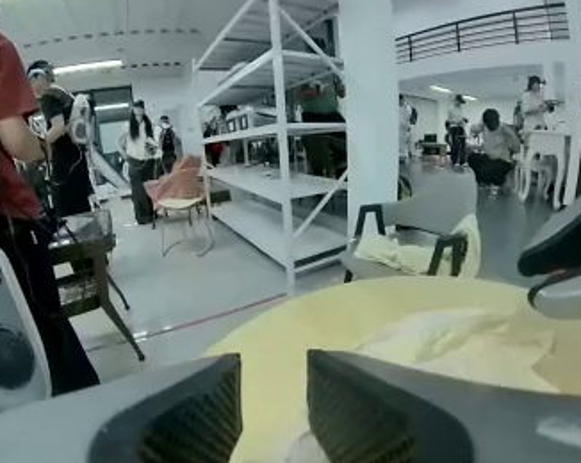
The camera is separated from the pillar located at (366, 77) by 1.41 m.
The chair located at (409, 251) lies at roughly 1.01 m from the camera.
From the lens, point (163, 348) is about 1.23 m away.
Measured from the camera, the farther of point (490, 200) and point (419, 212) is point (490, 200).
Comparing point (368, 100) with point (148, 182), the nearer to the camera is point (368, 100).
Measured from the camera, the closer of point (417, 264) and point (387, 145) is point (417, 264).
